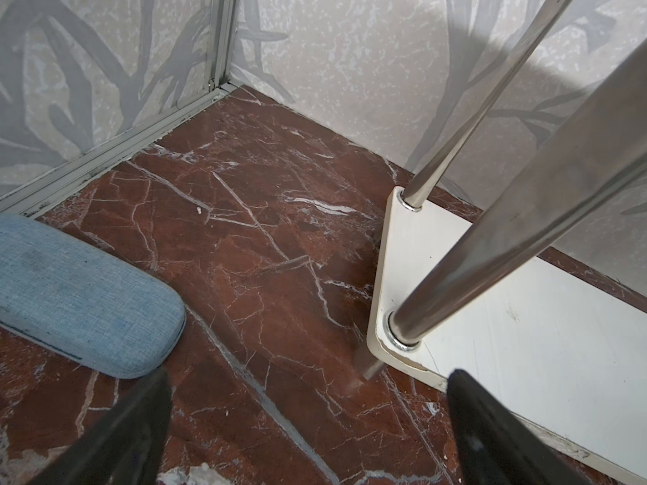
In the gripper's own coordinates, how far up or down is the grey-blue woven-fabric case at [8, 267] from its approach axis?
You'd move 27mm down.
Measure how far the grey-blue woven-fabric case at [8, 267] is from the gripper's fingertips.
216mm from the fingertips.
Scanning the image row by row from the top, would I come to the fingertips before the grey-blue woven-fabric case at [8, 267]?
No.
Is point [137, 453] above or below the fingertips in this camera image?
In the camera image, point [137, 453] is below the fingertips.
